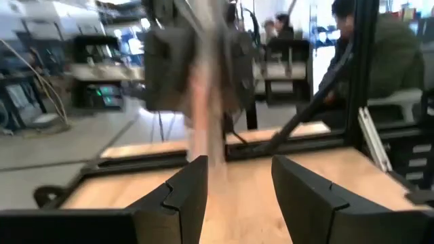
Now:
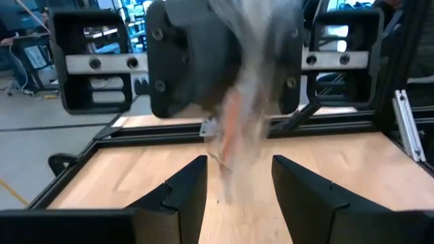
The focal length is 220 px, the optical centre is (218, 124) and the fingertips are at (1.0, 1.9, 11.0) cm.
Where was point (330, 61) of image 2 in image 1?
[278, 73]
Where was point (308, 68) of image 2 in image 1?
[262, 78]
